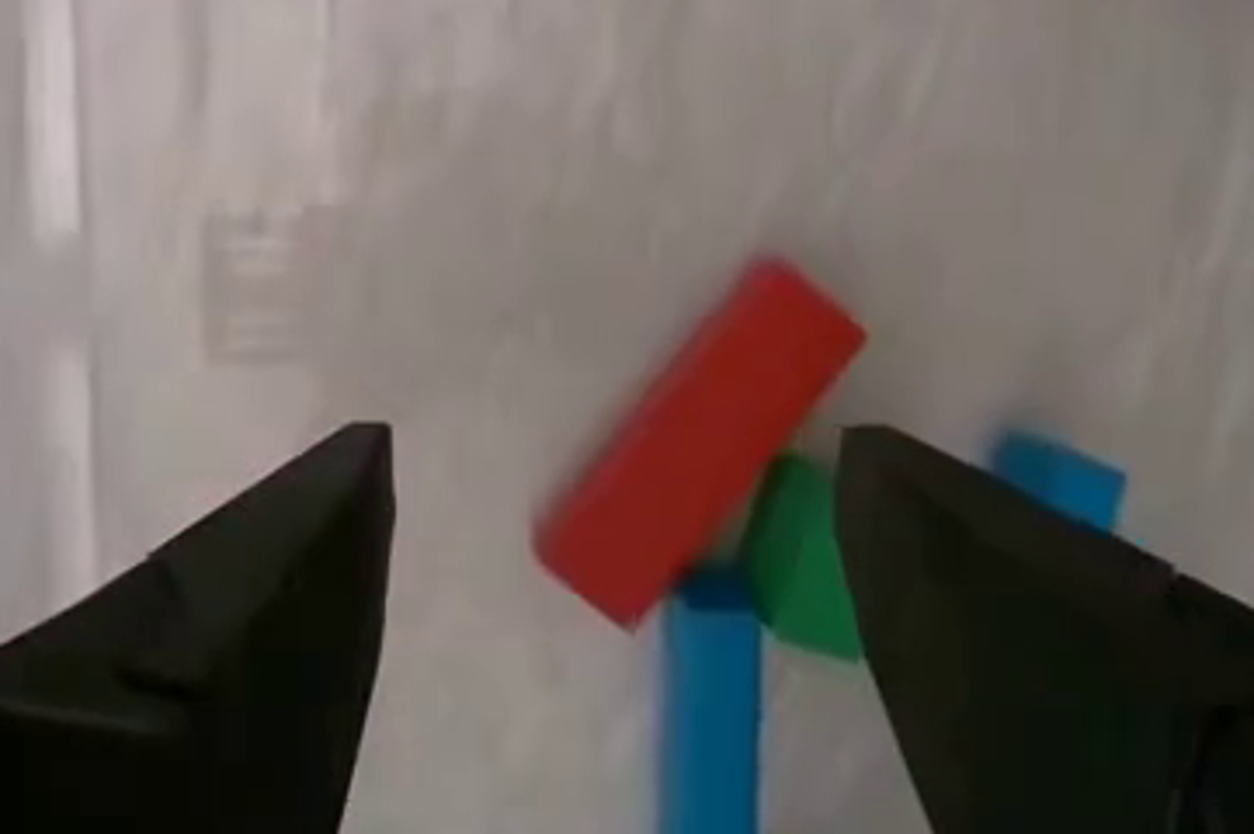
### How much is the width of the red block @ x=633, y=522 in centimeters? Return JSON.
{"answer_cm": 2.7}

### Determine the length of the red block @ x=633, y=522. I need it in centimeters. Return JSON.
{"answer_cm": 7.3}

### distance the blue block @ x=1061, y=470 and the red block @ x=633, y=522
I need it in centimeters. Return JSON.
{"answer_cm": 8.5}

